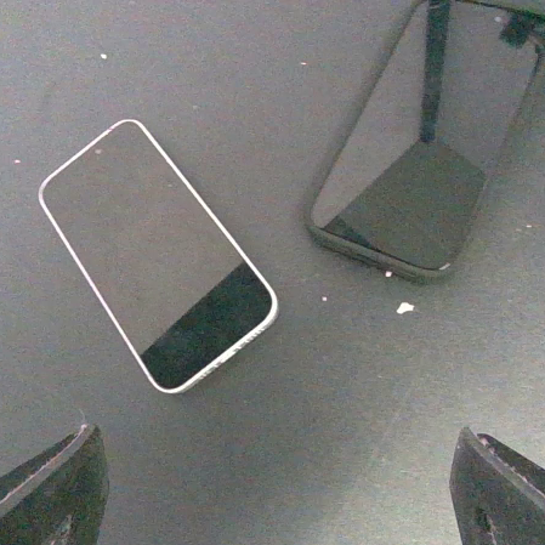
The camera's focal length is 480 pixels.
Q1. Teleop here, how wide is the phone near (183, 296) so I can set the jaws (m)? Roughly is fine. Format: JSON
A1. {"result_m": 0.07}

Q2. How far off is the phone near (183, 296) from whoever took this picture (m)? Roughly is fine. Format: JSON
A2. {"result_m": 0.23}

